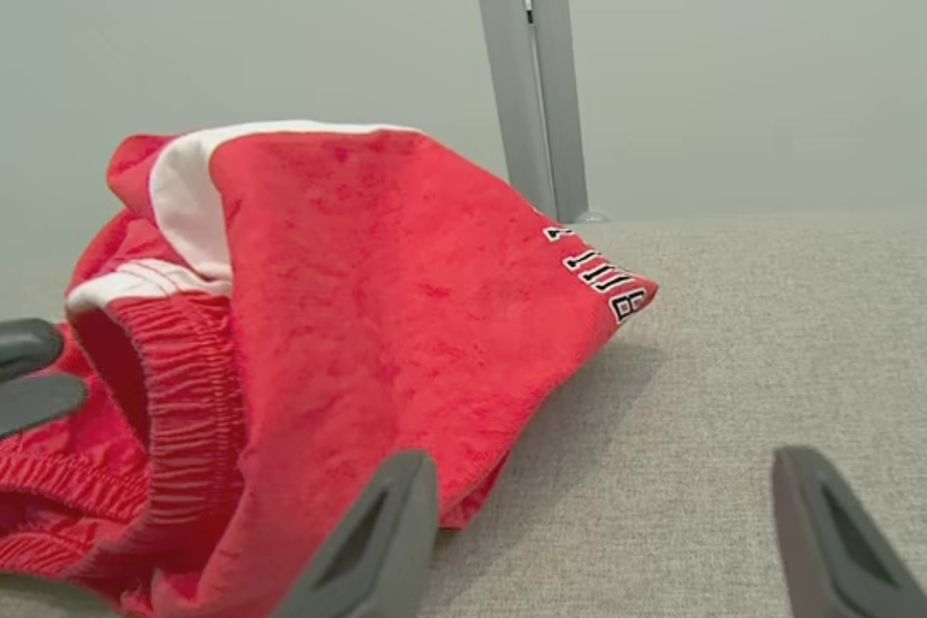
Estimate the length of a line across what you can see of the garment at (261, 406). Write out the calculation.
Actual size ≈ 17.9 cm
Edge pixels: (124, 612), (437, 145)
Size in pixels = sqrt((437 - 124)^2 + (612 - 145)^2) = 562 px
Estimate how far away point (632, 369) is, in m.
0.326
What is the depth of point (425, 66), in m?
0.729
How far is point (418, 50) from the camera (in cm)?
72.2
